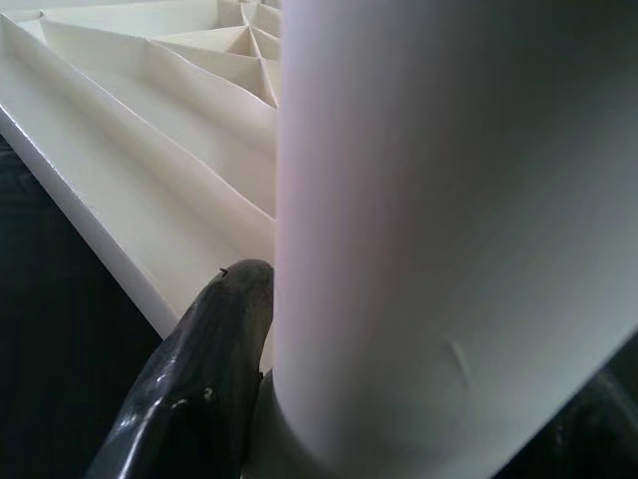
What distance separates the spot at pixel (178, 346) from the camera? 2.4in
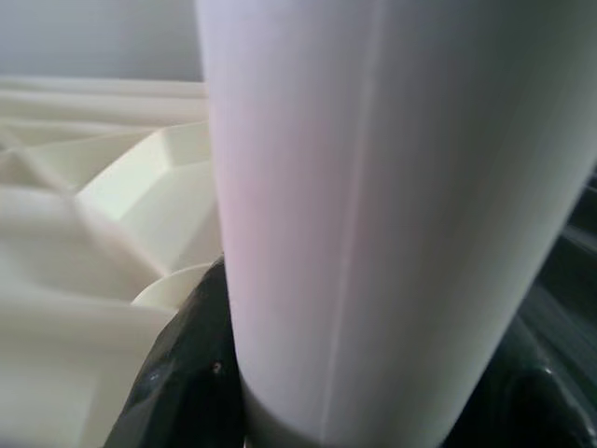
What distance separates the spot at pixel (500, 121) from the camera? 1.7in
